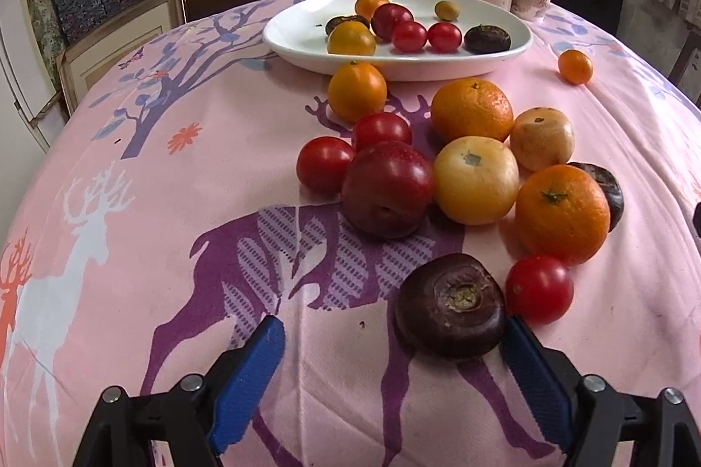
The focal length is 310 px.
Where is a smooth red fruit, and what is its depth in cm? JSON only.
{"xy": [384, 127], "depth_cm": 15.1}
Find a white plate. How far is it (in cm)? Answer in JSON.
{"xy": [296, 35], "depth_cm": 26.0}
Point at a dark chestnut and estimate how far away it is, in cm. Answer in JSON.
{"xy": [448, 307], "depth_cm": 10.6}
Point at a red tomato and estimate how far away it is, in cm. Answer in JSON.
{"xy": [538, 293], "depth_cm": 10.5}
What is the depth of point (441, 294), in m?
0.109
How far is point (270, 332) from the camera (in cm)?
10.1
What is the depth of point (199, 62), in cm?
27.0
